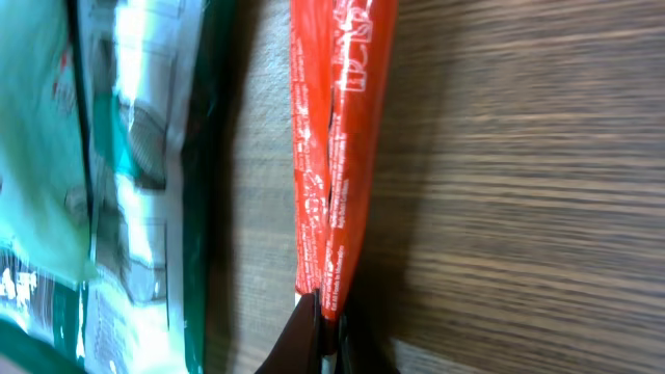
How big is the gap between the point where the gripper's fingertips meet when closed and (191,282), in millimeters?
46

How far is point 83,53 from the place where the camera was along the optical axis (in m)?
0.106

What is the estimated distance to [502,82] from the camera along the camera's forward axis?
0.071 m

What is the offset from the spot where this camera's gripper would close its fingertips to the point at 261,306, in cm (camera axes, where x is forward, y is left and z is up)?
(1.9, 2.3, -0.6)

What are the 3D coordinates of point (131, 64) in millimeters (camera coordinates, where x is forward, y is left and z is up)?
(88, 52, 32)

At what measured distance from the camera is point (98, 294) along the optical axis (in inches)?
5.20

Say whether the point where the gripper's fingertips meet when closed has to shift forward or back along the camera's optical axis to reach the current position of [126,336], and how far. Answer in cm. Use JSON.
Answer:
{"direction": "forward", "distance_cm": 3.0}

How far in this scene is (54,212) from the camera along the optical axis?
0.345 feet

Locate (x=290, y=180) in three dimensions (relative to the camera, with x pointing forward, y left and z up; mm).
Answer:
(98, 11, 2)

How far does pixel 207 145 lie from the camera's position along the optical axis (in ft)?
0.329

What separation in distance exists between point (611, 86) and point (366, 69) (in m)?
0.047

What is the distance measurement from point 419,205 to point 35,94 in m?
0.116

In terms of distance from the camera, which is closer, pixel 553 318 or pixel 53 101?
pixel 553 318

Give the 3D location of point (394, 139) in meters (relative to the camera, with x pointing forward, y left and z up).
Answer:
(0.083, -0.016, 0.012)

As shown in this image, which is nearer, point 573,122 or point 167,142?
point 573,122

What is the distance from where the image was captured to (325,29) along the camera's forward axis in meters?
0.073

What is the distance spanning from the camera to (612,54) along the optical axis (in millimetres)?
63

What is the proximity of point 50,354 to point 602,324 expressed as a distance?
218 mm

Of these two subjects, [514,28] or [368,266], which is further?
[368,266]

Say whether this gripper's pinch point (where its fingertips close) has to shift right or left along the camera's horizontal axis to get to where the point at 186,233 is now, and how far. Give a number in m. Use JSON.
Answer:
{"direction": "left", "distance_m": 0.043}

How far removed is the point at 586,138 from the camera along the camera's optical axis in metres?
0.067

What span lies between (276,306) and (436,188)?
0.215ft

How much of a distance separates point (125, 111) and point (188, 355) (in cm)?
8.2

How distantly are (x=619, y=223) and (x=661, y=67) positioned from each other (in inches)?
1.18

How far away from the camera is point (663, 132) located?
0.062 metres
